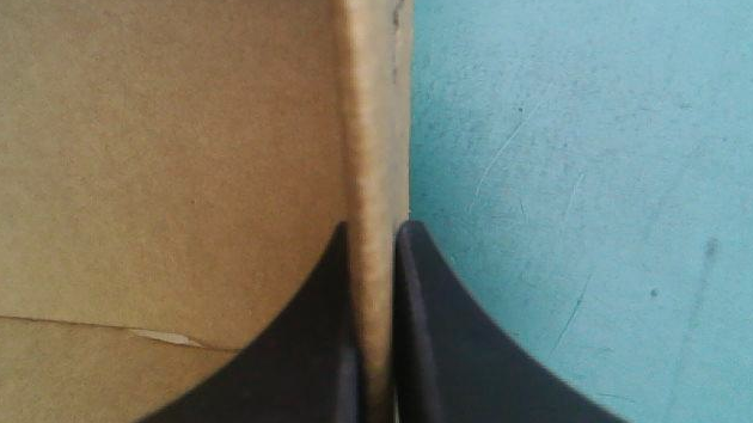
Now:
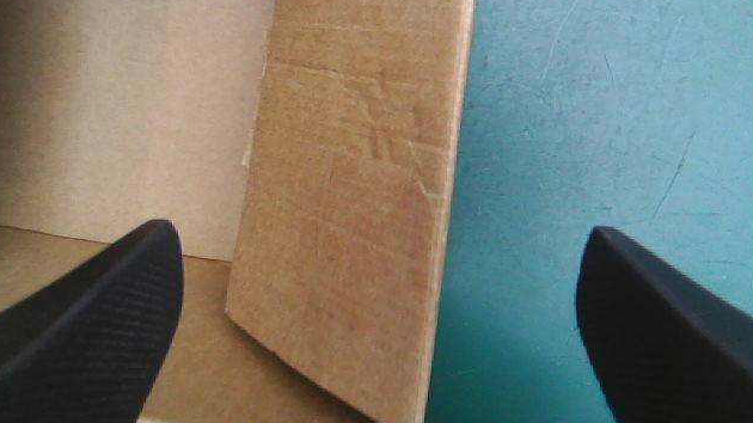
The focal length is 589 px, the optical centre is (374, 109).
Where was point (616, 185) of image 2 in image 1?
[524, 313]
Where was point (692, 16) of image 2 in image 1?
[591, 175]
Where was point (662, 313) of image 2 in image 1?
on the gripper
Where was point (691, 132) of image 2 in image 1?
[589, 272]
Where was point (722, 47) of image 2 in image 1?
[615, 203]
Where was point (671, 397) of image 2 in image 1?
on the gripper
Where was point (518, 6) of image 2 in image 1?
[453, 151]
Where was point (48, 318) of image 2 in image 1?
on the gripper
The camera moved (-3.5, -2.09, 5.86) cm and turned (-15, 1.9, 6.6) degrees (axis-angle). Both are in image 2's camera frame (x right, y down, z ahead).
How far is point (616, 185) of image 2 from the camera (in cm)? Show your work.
Match in image 1: (524, 313)
Lens distortion: small
With the camera's turn undone = (524, 313) rotated by (15, -1.9, -6.6) degrees = (509, 135)
Parallax in x = 509 - 616 = -107 px
Pixels from centre = 509 - 374 = 135 px
Depth = (focal length × move right - pixels from centre × move ahead) / parallax = (589 × (-3.5) - 135 × 5.86) / (-107) = (-2061.5 - 791.1) / (-107) = -2852.6 / (-107) = 26.7 cm
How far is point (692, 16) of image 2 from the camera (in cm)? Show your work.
Match in image 1: (591, 175)
Lens distortion: small
With the camera's turn undone = (591, 175) rotated by (15, -1.9, -6.6) degrees = (568, -4)
Parallax in x = 568 - 692 = -124 px
Pixels from centre = 568 - 374 = 194 px
Depth = (focal length × move right - pixels from centre × move ahead) / parallax = (589 × (-3.5) - 194 × 5.86) / (-124) = (-2061.5 - 1136.84) / (-124) = -3198.34 / (-124) = 25.8 cm
